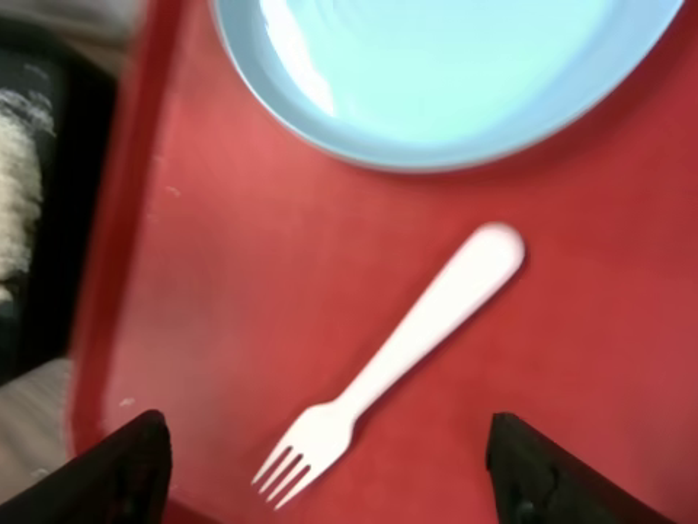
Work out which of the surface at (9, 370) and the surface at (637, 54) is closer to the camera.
From the camera's viewpoint, the closer of the surface at (9, 370) and the surface at (637, 54) is the surface at (637, 54).

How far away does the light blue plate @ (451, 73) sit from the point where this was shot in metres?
Looking through the camera, the light blue plate @ (451, 73) is about 0.198 metres away.

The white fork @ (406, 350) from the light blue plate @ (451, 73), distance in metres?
distance from the white fork @ (406, 350) to the light blue plate @ (451, 73) is roughly 0.118 metres

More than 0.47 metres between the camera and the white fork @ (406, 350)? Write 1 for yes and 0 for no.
0

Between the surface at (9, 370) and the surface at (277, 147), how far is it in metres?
The surface at (277, 147) and the surface at (9, 370) sit about 0.169 metres from each other.

